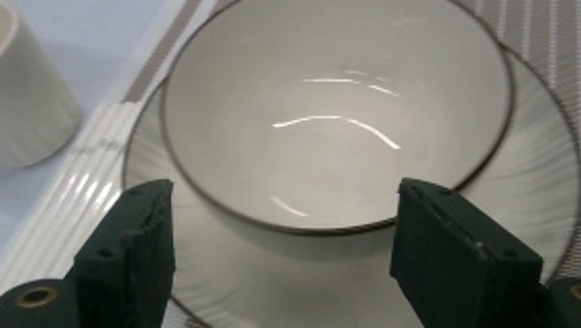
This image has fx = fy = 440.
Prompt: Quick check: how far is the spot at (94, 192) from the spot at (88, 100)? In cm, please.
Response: 7.3 centimeters or so.

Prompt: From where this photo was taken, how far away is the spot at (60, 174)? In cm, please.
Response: That's 22.5 centimeters.

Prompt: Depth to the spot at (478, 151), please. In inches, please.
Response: 6.2 inches from the camera.

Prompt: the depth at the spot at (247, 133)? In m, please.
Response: It's 0.191 meters away.

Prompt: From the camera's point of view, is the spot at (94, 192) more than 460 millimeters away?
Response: no

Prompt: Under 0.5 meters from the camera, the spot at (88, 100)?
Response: yes

